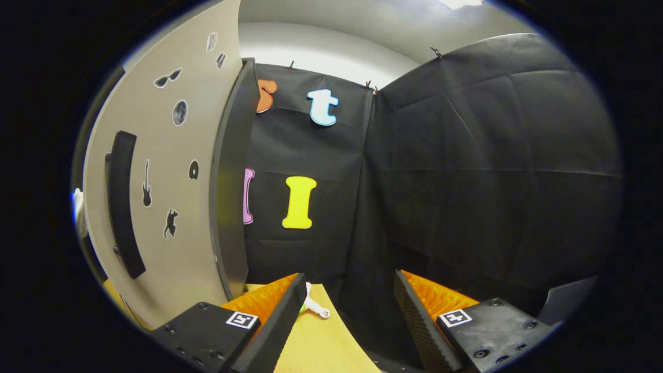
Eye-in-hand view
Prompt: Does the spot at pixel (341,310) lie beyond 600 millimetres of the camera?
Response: Yes.

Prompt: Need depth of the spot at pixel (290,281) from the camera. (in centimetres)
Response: It's roughly 13.2 centimetres from the lens.

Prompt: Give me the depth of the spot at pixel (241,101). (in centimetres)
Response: Its depth is about 44.0 centimetres.

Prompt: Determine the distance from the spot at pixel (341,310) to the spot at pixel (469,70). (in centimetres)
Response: approx 174.9 centimetres

